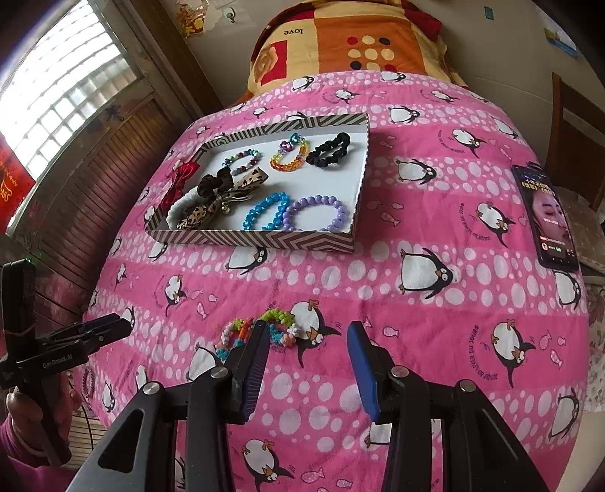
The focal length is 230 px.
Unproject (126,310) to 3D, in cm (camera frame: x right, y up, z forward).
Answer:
(-29.1, -6.8, 29.5)

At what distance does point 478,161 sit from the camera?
22.4cm

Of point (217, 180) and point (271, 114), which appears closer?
point (217, 180)

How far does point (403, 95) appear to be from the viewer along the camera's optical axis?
0.310m

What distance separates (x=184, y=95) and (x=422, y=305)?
969 mm

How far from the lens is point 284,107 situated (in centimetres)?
40.0

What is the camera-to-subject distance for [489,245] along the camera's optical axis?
183 mm

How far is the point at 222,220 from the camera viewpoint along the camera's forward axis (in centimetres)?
30.7

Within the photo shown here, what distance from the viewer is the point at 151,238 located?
1.183ft

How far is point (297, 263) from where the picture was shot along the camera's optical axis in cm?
24.0

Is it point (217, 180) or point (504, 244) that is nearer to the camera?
point (504, 244)

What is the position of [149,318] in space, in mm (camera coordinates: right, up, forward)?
(-218, -71, 270)

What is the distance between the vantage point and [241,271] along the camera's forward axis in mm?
256

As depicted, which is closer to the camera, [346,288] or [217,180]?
[346,288]

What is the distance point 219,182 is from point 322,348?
26.3cm

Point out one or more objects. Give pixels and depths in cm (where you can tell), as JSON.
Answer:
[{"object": "multicolour bracelet", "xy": [276, 316]}, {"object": "black scrunchie", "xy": [329, 150], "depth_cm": 31.1}, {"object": "pink bed cover", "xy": [378, 272], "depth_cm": 20.9}, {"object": "striped tray", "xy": [257, 240], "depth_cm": 24.4}]

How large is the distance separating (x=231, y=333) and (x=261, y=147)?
32.1 centimetres

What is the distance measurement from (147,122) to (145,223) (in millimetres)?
452
